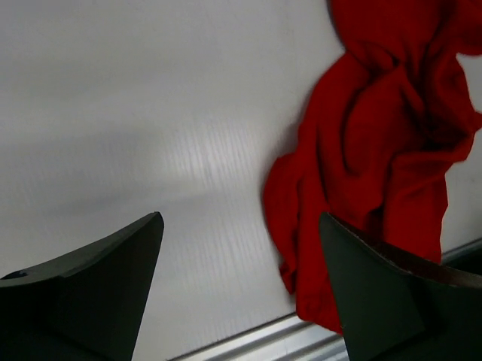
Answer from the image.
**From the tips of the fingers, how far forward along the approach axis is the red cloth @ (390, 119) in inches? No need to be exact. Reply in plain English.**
Roughly 7 inches.

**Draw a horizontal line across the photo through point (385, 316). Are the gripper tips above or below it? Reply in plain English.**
The gripper tips appear above point (385, 316) in the photo.

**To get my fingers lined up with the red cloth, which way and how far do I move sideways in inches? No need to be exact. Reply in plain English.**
Should be 6 inches right.

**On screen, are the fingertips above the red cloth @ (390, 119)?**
No.

